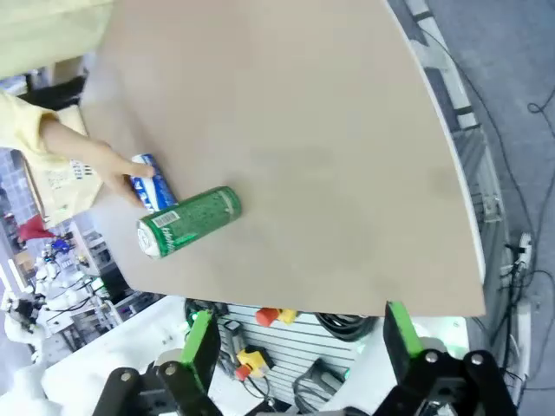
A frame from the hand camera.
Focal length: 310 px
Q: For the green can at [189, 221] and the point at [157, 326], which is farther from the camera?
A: the point at [157, 326]
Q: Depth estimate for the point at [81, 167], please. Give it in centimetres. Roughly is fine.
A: I'd estimate 70 centimetres.
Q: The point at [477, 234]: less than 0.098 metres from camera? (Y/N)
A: N
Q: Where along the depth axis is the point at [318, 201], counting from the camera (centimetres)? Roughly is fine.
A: 31 centimetres or so.
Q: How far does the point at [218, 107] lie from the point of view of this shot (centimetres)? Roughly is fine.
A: Around 35 centimetres.
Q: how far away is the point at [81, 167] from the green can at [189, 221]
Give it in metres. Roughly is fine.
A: My estimate is 0.57 metres.
